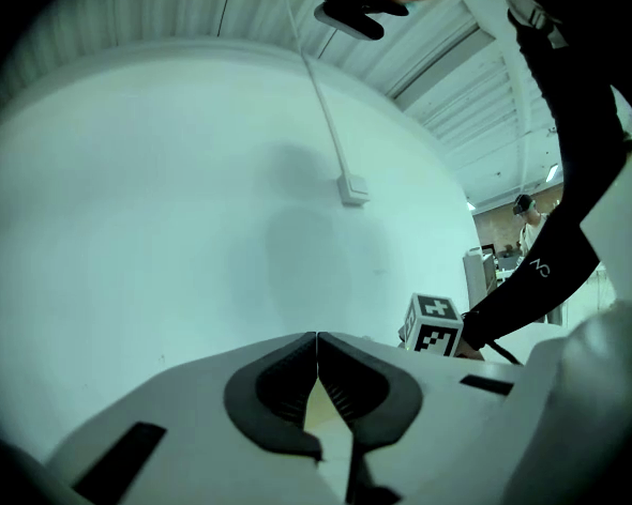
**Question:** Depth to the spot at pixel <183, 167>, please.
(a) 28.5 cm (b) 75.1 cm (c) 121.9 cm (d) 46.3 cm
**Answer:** a

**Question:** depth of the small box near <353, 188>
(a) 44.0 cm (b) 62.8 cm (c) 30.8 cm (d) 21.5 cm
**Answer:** a

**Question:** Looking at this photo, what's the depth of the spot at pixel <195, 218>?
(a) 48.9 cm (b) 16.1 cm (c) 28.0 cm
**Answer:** c

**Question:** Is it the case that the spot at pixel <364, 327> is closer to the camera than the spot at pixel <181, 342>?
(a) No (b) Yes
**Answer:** a

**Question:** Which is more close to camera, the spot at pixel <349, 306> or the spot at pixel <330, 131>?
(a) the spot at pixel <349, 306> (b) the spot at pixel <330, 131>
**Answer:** a

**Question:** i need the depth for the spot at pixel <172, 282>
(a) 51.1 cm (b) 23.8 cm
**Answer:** b

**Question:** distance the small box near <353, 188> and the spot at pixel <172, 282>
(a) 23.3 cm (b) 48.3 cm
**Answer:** b

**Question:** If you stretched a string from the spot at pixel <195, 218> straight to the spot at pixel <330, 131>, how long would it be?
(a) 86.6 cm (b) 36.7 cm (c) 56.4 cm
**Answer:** c

